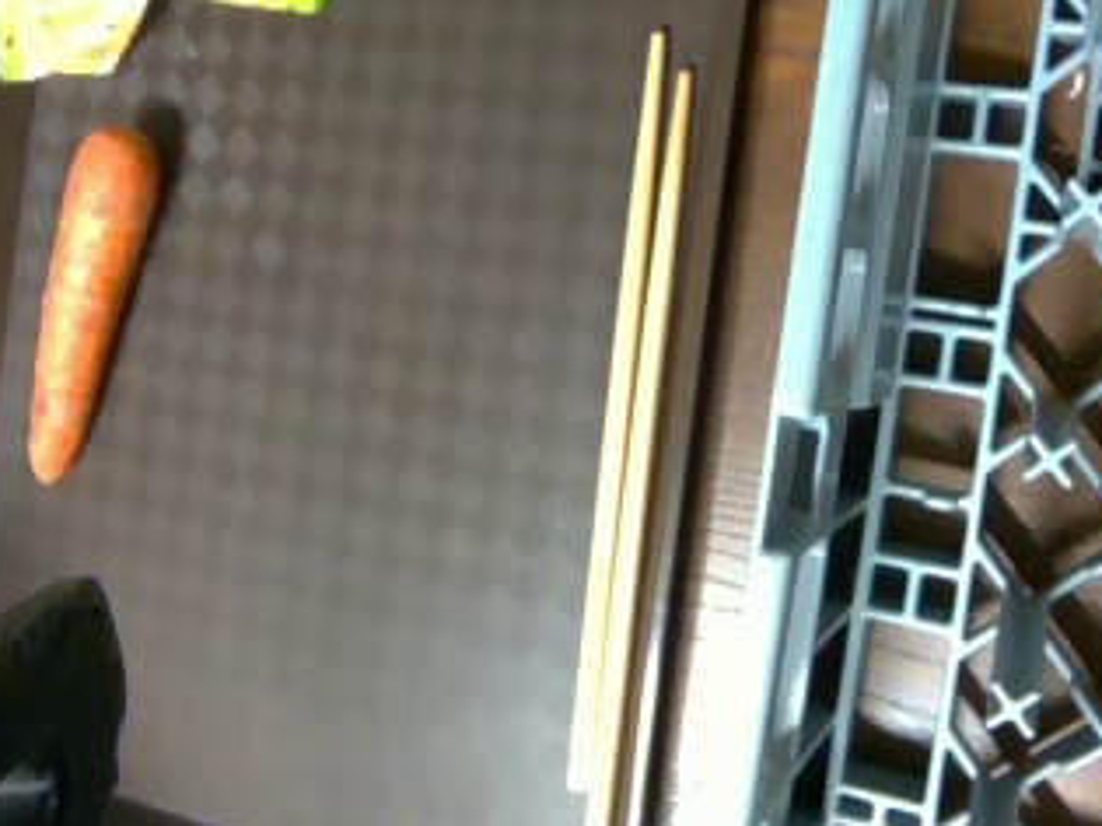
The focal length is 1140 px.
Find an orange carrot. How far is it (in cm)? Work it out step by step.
Location: (113, 194)
Opposite edges: (41, 477), (127, 130)
Span in the image = sqrt((127 - 41)^2 + (477 - 130)^2) = 357 px
True span: about 13.4 cm
Depth = focal length * true span / span in the image = 1140 * 13.4 / 357 = 42.8 cm
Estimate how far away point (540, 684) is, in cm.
36.6
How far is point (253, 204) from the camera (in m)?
0.406
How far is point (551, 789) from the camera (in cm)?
36.3
